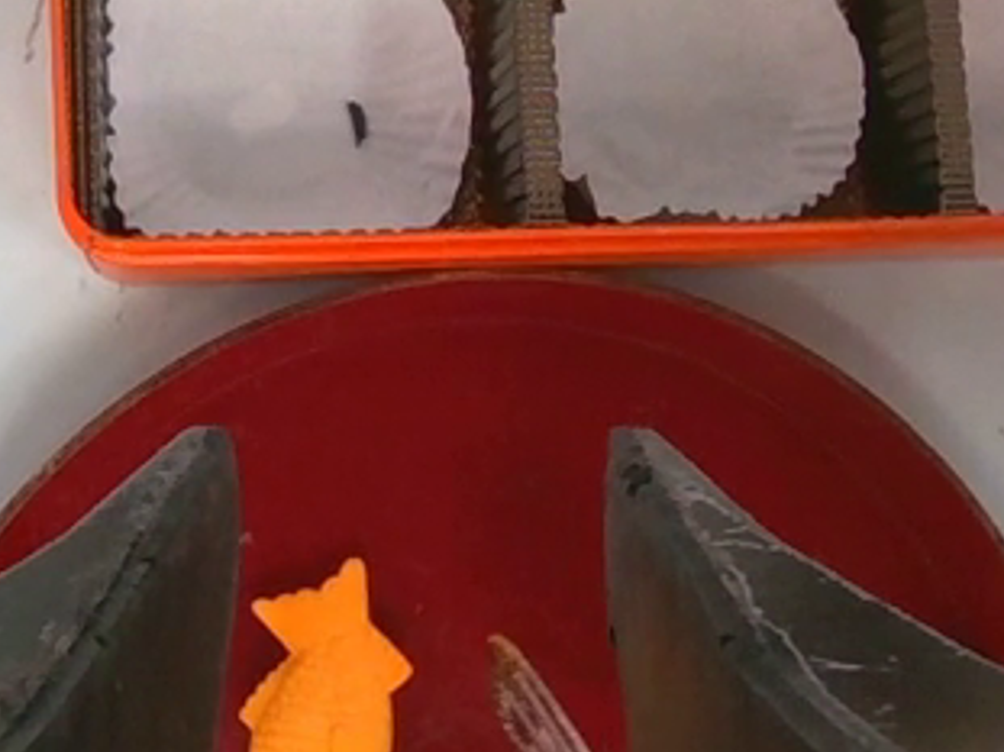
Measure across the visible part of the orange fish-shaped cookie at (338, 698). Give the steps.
Physical size ≈ 3.1 cm
Edge pixels: (259, 689), (387, 704)
Apparent size = √((387 - 259)² + (704 - 689)²) = 129 px
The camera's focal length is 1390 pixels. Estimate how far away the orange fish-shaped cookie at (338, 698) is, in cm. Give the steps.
Distance = focal length · physical size / apparent size = 1390 · 3.1 / 129 = 33.4 cm
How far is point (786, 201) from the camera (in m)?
0.353
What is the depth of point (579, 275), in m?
0.344
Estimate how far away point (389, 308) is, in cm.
34.2
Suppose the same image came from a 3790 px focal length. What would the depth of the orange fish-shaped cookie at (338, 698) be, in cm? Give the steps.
Distance = focal length · physical size / apparent size = 3790 · 3.1 / 129 = 91.1 cm
